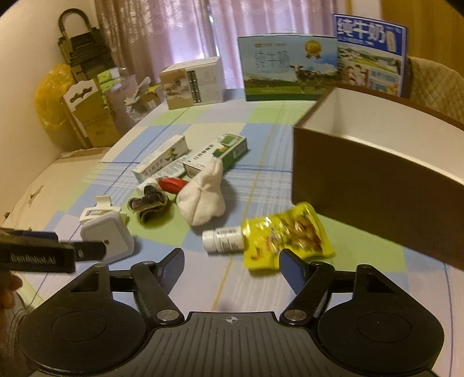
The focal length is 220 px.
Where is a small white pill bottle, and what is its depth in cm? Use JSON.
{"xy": [221, 240], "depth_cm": 24.6}
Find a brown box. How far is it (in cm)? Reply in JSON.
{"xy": [379, 161], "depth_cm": 17.8}
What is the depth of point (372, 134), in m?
0.367
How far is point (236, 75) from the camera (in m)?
1.426
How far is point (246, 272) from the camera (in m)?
0.238
